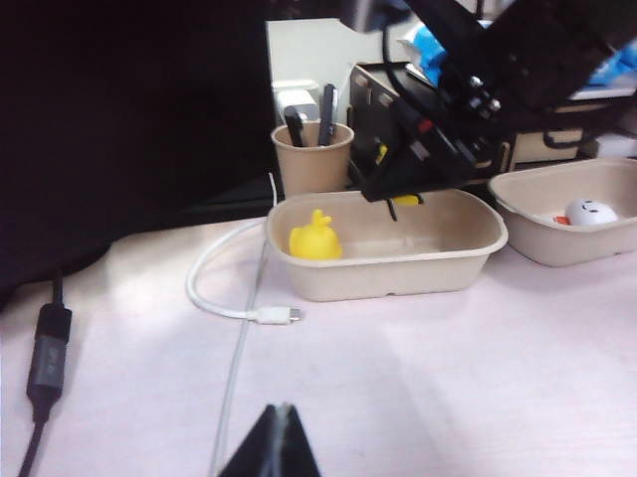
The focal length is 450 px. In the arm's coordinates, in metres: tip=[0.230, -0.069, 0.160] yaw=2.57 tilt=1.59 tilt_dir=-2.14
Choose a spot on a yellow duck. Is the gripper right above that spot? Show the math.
Yellow duck: at (315, 240)
Spot straight below the gripper: below the picture
Error right in the picture ≈ -0.004 m
Error up in the picture ≈ 0.232 m
Picture right, in the arm's axes = (cos(yaw), sin(yaw)) = (cos(2.57), sin(2.57)) = (-0.841, 0.541)
Picture up, in the arm's axes = (-sin(yaw), cos(yaw)) = (-0.541, -0.841)
Move = error right × picture right + error up × picture up = -0.004 × (-0.841, 0.541) + 0.232 × (-0.541, -0.841) = (-0.122, -0.197) m
Goal = tip + move = (0.230, -0.069) + (-0.122, -0.197) = (0.108, -0.266) m
Length of the move = √((-0.122)² + (-0.197)²) = 0.232 m
Lined up (within 0.02 m)? 0.232 ≥ 0.02, so no
